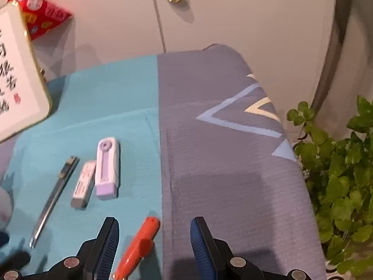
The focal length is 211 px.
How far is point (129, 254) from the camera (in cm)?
17.0
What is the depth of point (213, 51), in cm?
36.4
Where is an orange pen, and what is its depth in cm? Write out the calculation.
Position in the image: (139, 247)
Opposite edges: (129, 245), (147, 256)
Span in pixels = √((147 - 129)² + (256 - 245)²) = 21 px
Physical span ≈ 1.8 cm
Depth = focal length · physical span / span in pixels = 211 · 1.8 / 21 = 18.1 cm
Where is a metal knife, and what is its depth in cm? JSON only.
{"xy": [54, 198], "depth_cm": 22.8}
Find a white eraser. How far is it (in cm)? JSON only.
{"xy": [83, 185], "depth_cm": 21.9}
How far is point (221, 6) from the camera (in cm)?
40.7
